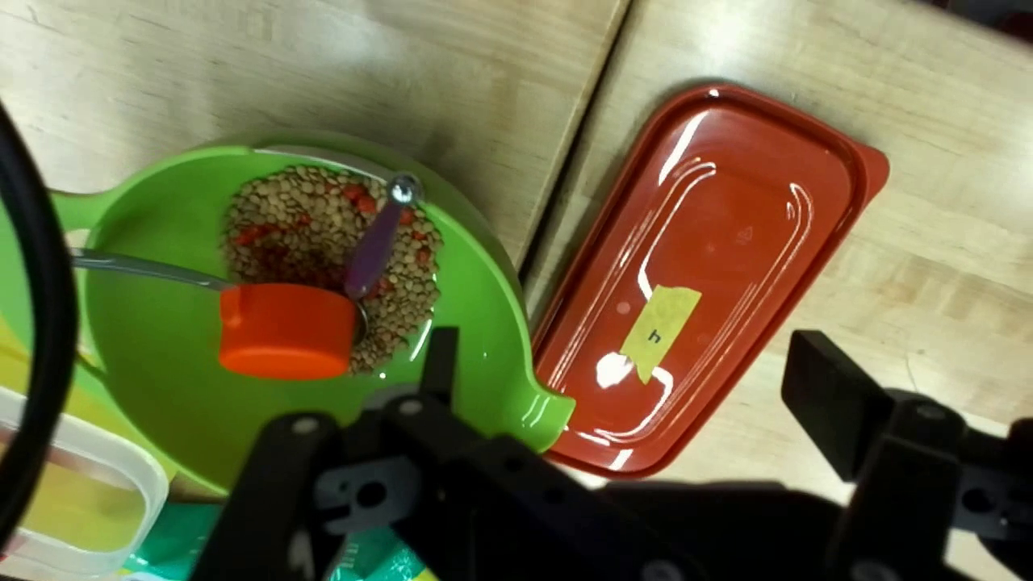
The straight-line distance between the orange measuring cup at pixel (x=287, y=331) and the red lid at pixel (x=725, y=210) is 21.9 cm.
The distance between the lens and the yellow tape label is 32.8 cm.
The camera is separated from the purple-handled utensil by 25.1 cm.
